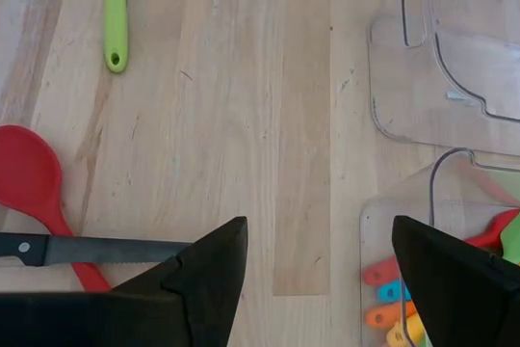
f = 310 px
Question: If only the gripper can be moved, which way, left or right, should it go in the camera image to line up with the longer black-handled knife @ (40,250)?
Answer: left

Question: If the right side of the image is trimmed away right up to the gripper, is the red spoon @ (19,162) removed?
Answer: no

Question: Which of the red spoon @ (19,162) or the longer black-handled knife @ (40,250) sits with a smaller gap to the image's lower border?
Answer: the longer black-handled knife

